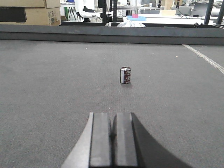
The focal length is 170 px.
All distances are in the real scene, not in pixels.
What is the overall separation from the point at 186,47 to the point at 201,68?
10.89 inches

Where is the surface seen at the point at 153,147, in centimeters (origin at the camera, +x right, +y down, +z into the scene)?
(1.9, 3.1, 7.8)

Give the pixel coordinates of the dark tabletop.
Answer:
(53, 90)

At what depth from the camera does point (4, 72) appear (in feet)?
1.778

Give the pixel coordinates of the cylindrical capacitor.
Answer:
(125, 75)

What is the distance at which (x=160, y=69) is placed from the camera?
23.22 inches

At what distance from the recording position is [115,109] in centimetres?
37.9

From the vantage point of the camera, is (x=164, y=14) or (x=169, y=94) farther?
(x=164, y=14)

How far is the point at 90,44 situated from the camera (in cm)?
85.8

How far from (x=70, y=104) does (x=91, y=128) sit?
313 mm

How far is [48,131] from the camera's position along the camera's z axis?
0.316 meters

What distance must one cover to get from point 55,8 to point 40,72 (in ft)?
2.017

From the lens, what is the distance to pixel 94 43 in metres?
0.886

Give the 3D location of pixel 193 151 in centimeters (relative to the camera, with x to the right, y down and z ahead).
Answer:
(13.2, 12.0, 28.1)

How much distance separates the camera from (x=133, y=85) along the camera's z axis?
1.583 ft

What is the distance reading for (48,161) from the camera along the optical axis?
0.261 m

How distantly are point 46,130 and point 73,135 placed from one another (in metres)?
0.055

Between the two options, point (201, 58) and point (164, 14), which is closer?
point (201, 58)
